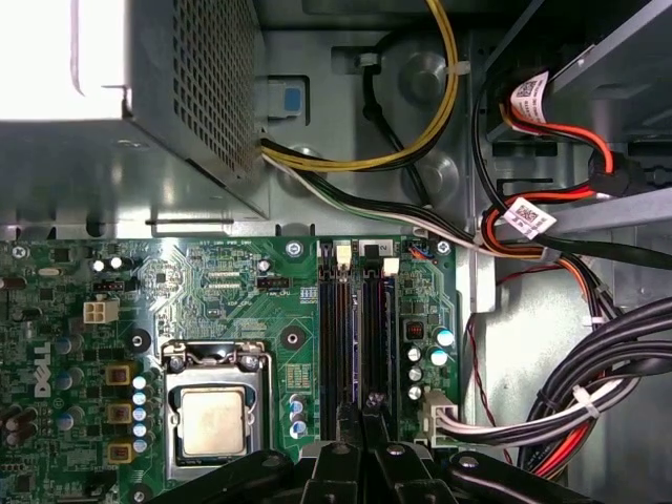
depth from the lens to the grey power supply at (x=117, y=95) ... 6 centimeters
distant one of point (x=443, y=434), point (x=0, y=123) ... Point (x=443, y=434)
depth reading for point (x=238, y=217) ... 20 centimeters
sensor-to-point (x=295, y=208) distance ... 21 centimeters
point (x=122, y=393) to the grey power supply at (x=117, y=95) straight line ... 18 centimeters
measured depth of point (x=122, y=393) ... 20 centimeters
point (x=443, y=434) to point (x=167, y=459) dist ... 13 centimeters
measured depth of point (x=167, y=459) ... 19 centimeters
